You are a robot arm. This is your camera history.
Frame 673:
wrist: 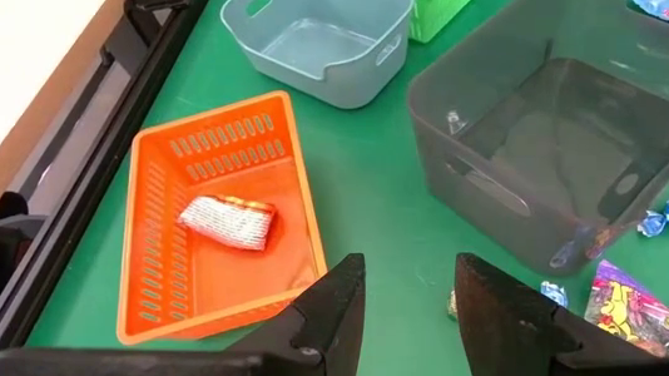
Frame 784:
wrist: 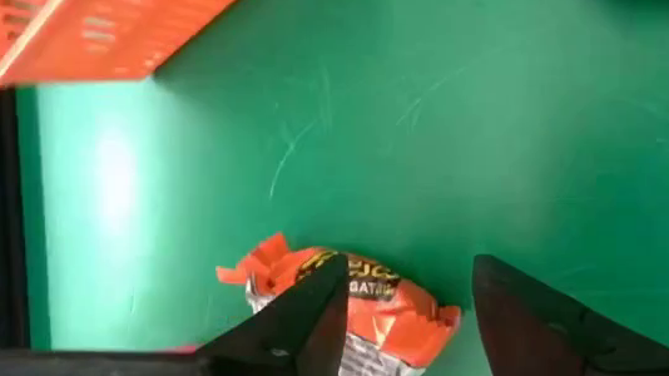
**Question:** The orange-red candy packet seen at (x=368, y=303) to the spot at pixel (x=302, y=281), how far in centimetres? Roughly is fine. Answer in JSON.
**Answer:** {"answer_cm": 4}

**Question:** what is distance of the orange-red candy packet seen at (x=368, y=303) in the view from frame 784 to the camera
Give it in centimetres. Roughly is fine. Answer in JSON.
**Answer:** {"answer_cm": 12}

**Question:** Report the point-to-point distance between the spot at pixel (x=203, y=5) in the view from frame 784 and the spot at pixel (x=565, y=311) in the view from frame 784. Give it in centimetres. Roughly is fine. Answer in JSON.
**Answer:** {"answer_cm": 15}

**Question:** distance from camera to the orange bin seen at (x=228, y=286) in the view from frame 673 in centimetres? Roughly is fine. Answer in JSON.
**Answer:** {"answer_cm": 28}

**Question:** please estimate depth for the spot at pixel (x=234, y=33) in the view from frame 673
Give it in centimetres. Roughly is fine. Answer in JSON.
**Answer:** {"answer_cm": 36}

